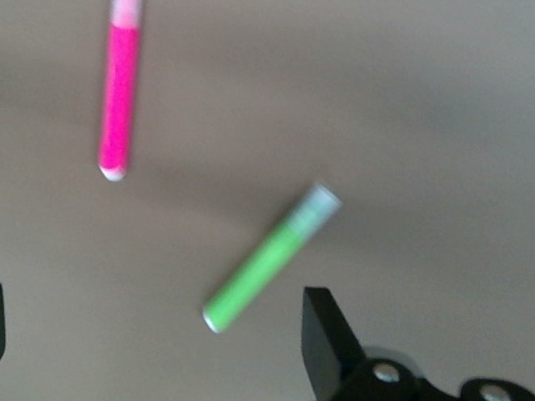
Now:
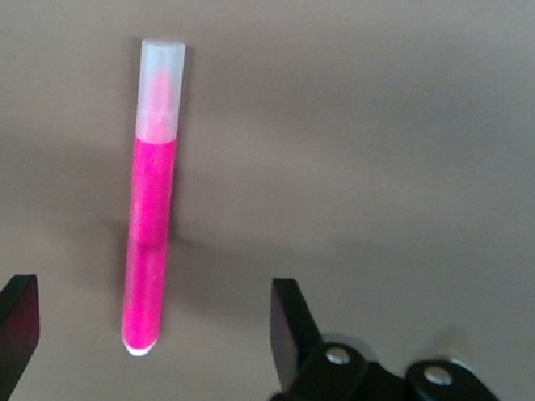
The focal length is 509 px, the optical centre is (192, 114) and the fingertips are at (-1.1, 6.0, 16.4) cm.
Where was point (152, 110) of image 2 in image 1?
[124, 6]
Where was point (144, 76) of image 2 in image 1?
out of view
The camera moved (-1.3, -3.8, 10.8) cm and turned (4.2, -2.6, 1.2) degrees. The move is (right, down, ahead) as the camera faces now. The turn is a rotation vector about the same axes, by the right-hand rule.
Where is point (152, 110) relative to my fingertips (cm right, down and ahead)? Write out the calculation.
Same point in image 1: (124, 6)
Lens distortion: small
With the camera's turn undone = (124, 6) rotated by (-4.2, 2.6, -1.2) degrees = (146, 46)
Parallax in y = 46 - 110 = -64 px
Pixels from centre = 46 - 114 = -68 px
Depth = (focal length * move down - pixels from centre * move ahead) / parallax = (509 * (-3.8) - (-68) * 10.8) / (-64) = (-1934.2 - (-734.4)) / (-64) = -1199.8 / (-64) = 18.7 cm
Right of the camera = (x - centre x) * depth / focal length = (152 - 192) * 18.7 / 509 = -1.5 cm
Down from the camera = (y - centre y) * depth / focal length = (110 - 114) * 18.7 / 509 = -0.1 cm
Offset = (right, down, depth) - fingertips = (-1.5, -0.1, 18.7) - (-1.1, 6.0, 16.4) = (-0.4, -6.1, 2.3) cm
Between the fingers? no
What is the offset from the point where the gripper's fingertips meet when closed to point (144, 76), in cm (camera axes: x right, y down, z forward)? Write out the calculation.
Same point in image 1: out of view, so can't triangulate
Depth by eye ≈ 18.3 cm
Right of the camera = (x - centre x) * depth / focal length = (144 - 192) * 18.3 / 509 = -1.7 cm
Down from the camera = (y - centre y) * depth / focal length = (76 - 114) * 18.3 / 509 = -1.4 cm
Offset = (right, down, depth) - fingertips = (-1.7, -1.4, 18.3) - (-1.1, 6.0, 16.4) = (-0.6, -7.4, 1.9) cm
Between the fingers? no
